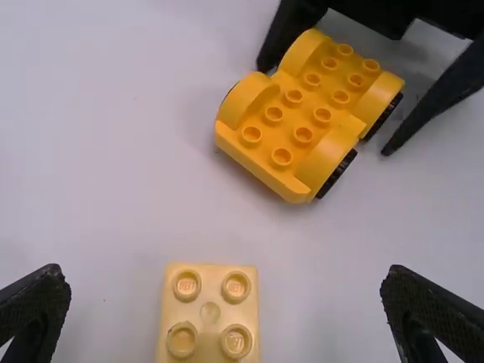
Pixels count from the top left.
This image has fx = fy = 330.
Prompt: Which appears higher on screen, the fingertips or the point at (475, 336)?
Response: The fingertips are higher in the picture.

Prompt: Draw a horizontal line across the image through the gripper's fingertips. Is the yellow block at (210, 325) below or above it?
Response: In the image, the yellow block at (210, 325) is below the gripper's fingertips.

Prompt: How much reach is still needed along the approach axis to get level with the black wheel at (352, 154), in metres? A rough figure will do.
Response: 0.05 metres along the approach axis.

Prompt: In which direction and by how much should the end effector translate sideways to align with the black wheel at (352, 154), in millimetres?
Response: Probably 54 millimetres right.

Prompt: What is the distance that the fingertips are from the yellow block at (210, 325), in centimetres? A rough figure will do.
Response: That's about 2 centimetres.

